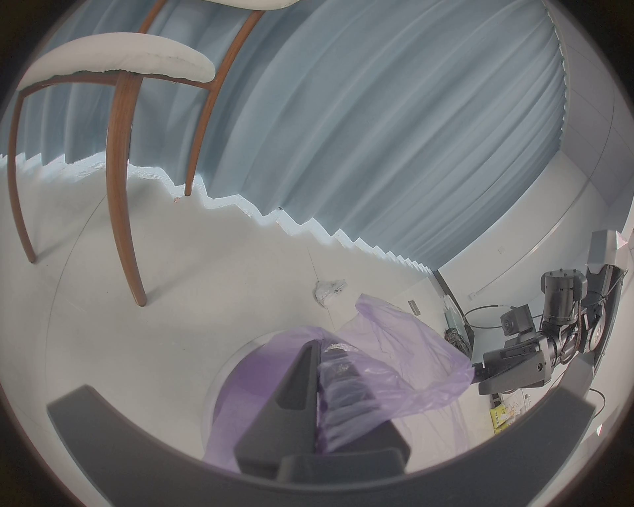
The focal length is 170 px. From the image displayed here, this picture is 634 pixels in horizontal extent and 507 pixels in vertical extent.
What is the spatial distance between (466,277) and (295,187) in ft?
8.01

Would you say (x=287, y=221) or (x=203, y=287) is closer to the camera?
(x=203, y=287)

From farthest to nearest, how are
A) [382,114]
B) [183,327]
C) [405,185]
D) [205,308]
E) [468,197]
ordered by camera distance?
1. [468,197]
2. [405,185]
3. [382,114]
4. [205,308]
5. [183,327]

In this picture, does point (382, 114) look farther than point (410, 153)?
No

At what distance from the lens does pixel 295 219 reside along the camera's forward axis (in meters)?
0.76

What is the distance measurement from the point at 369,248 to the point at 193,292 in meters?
1.08

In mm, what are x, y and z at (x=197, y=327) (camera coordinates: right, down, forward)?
(-272, 167, 324)

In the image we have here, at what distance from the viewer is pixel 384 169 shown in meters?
0.66

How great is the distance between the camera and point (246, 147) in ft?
1.57

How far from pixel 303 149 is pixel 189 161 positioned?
375 mm

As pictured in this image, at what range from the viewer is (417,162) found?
68.5 cm

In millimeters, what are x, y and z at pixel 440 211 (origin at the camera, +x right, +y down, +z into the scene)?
(858, -302, 1019)

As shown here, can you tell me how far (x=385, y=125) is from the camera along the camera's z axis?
47.0 cm

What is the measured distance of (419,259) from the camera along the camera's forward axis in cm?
160.1

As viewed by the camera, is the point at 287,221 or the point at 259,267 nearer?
the point at 259,267

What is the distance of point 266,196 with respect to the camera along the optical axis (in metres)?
0.62

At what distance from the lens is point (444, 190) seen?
86.0 centimetres

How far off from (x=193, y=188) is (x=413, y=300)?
4.822 ft

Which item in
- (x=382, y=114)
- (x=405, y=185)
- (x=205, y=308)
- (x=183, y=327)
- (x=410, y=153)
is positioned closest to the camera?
(x=183, y=327)

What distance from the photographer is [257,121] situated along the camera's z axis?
0.42 m

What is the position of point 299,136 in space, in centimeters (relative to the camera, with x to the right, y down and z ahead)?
(-5.3, -36.9, 47.2)

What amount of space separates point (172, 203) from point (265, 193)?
0.34m

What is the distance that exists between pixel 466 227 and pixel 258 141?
1.90 meters
